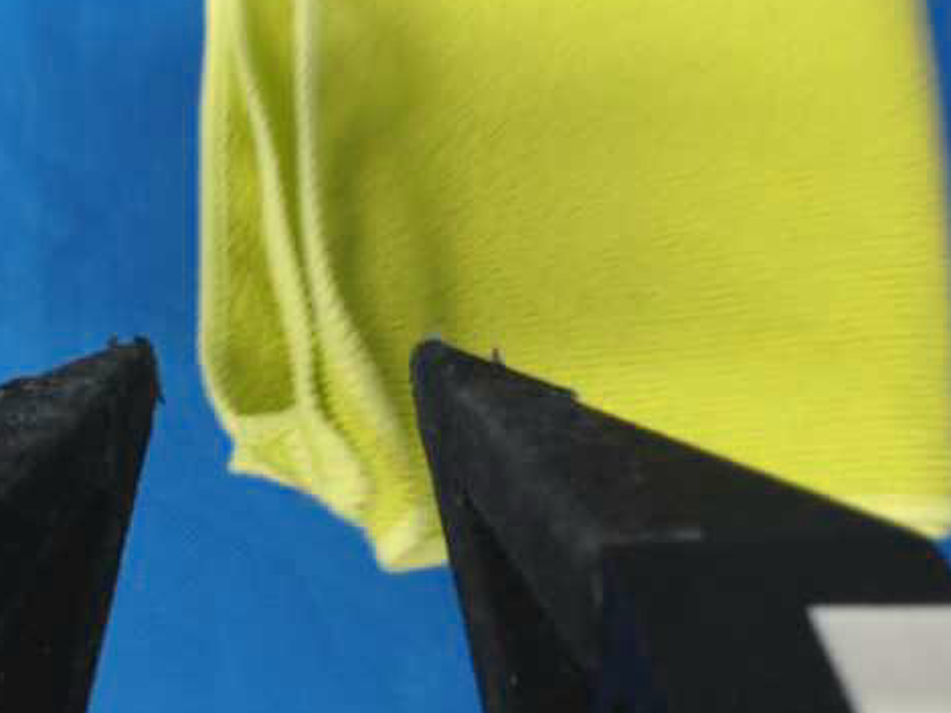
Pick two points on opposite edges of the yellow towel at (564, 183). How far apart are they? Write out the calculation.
Real size: about 15.1 cm
Edges: (203, 196), (941, 171)
Size in the image = sqrt((941 - 203)^2 + (196 - 171)^2) = 738 px
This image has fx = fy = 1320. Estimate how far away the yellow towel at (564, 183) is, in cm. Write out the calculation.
Distance from the camera = focal length * real size / size in the image = 1320 * 15.1 / 738 = 27.0 cm
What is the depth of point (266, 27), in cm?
26.1
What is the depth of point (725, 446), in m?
0.258
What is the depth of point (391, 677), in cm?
26.9
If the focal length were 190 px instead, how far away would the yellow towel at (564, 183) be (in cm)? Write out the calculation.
Distance from the camera = focal length * real size / size in the image = 190 * 15.1 / 738 = 3.9 cm
